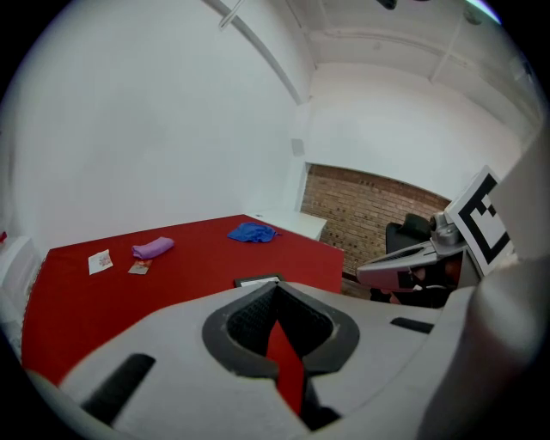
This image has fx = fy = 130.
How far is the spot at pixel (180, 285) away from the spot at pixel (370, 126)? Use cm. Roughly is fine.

208

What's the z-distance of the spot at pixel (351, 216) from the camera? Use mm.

1565

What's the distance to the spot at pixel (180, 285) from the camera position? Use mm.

281

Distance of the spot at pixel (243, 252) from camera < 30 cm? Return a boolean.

False

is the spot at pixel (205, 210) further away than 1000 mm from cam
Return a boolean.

False

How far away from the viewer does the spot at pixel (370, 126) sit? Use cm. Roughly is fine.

115

